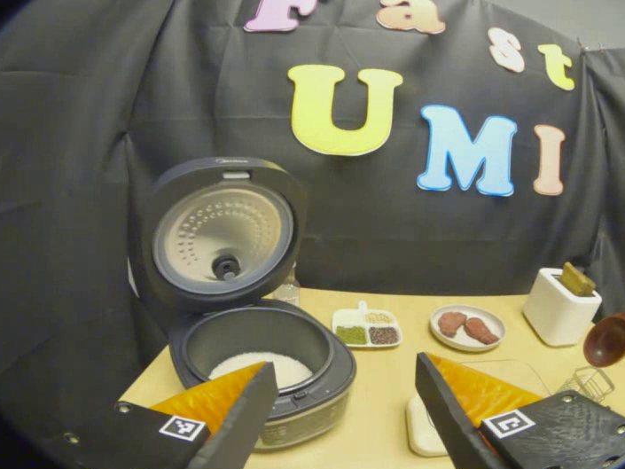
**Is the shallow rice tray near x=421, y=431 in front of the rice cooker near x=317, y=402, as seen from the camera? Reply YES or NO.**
NO

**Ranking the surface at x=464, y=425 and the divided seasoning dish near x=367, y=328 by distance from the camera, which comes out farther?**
The divided seasoning dish near x=367, y=328

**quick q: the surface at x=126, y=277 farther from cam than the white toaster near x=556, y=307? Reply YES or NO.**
YES

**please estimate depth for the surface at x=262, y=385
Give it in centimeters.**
12.7cm

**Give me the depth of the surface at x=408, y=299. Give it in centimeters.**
86.1cm

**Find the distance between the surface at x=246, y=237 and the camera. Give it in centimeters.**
43.5cm

